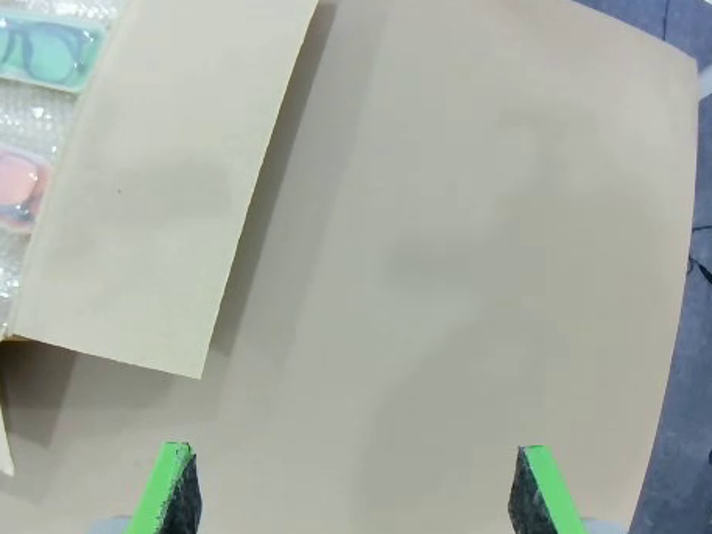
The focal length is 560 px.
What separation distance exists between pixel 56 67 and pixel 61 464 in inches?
12.43

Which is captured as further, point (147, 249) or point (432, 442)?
point (432, 442)

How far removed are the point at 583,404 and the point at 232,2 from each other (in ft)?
1.326

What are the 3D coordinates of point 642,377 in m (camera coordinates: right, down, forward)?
(0.239, 0.090, 0.422)

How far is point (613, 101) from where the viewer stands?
45.0 cm

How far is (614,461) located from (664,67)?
0.367 meters

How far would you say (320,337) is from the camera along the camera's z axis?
408mm

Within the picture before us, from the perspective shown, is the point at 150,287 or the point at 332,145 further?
the point at 332,145

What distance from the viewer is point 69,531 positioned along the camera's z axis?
14.73 inches

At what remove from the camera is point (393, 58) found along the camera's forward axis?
0.439 metres

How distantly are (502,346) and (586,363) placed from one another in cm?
7.4

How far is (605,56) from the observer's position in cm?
45.6

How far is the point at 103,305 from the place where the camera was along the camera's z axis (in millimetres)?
325

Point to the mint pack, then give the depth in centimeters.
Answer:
(27, 52), 38.9 centimeters

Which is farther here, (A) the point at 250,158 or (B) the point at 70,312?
(A) the point at 250,158

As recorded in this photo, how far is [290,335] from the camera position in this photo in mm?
407

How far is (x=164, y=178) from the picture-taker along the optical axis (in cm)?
34.4

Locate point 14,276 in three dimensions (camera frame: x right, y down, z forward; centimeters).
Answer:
(-27.0, 0.3, 38.9)
